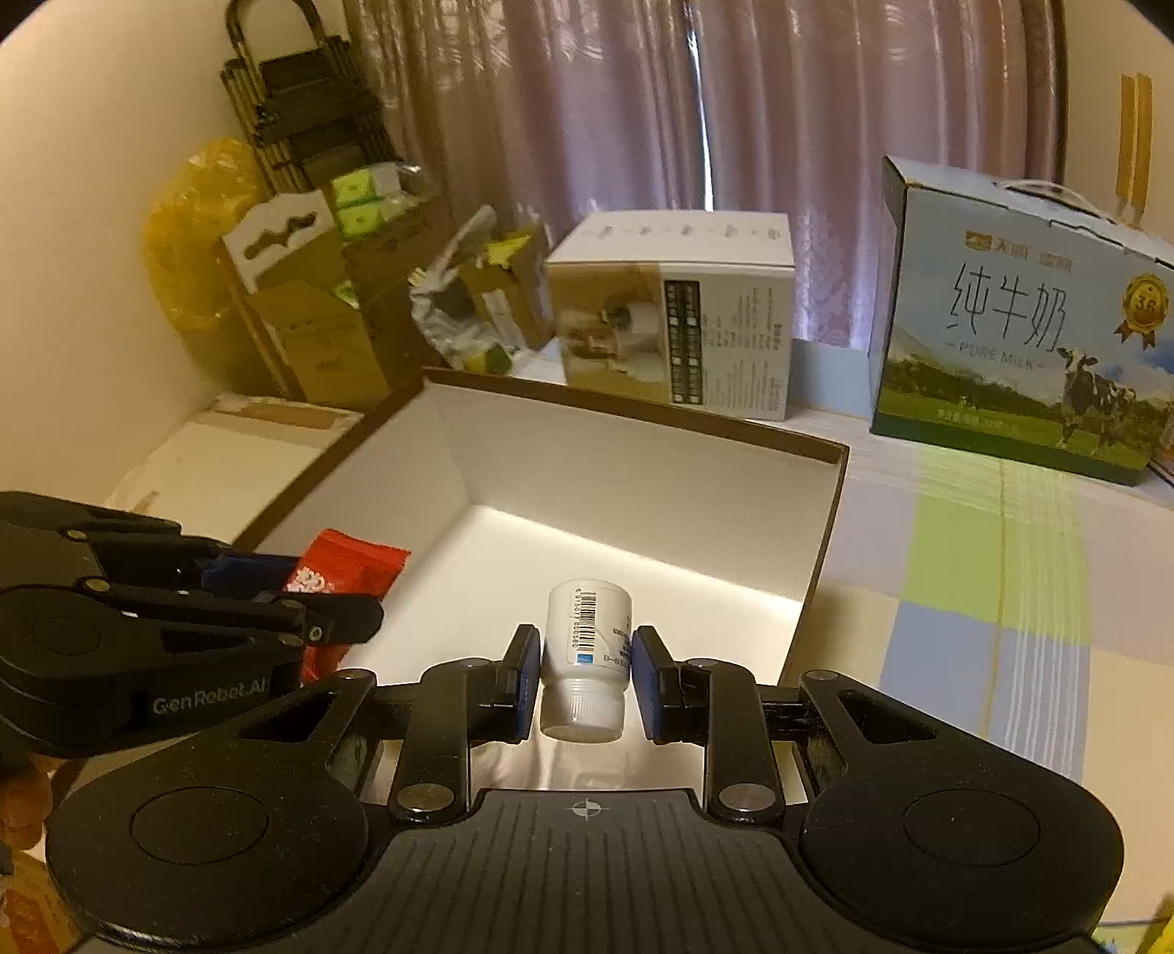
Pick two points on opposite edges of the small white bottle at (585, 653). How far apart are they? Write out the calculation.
Actual span ≈ 4.3 cm
Endpoints: (583, 742), (588, 580)
Apparent span = √((588 − 583)² + (742 − 580)²) = 162 px
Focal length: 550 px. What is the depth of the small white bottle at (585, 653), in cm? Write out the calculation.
Depth = focal length × actual span ÷ apparent span = 550 × 4.3 ÷ 162 = 14.6 cm
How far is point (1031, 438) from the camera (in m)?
0.322
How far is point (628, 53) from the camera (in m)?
0.978
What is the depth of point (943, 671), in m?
0.248
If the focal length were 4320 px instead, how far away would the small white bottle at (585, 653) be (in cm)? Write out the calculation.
Depth = focal length × actual span ÷ apparent span = 4320 × 4.3 ÷ 162 = 114.7 cm
